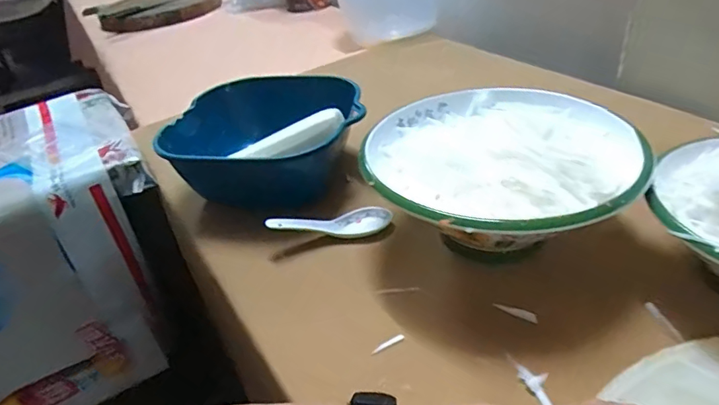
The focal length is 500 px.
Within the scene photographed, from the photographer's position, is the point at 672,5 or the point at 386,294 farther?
the point at 672,5

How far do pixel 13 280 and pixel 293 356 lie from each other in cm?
45.8

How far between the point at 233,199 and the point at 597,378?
40.5cm

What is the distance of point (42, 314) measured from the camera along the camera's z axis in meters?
0.67

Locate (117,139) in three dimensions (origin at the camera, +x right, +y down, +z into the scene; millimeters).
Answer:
(-333, -86, 685)

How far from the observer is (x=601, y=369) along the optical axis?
36.1 cm

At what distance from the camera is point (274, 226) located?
0.48 meters

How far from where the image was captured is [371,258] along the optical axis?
475 mm

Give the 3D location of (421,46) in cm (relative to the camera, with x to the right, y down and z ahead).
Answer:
(10.5, -26.3, 83.8)

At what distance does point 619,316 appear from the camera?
39.0 centimetres

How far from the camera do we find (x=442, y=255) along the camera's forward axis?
0.47 meters

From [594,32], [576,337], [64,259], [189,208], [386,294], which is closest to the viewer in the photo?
[576,337]

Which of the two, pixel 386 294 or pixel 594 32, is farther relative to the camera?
pixel 594 32

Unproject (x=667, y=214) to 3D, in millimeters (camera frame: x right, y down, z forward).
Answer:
(224, 9, 361)

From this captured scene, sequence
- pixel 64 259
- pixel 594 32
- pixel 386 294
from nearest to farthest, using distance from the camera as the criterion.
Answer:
pixel 386 294, pixel 64 259, pixel 594 32

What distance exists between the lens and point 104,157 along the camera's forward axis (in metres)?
0.64

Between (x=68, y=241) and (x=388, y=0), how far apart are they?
2.353ft

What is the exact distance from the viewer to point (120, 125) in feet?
2.41

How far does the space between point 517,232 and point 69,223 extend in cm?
54.9

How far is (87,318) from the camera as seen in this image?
701 mm

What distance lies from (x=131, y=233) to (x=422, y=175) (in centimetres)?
44.9

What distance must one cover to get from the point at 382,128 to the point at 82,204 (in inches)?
15.67

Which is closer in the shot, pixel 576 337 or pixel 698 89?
pixel 576 337
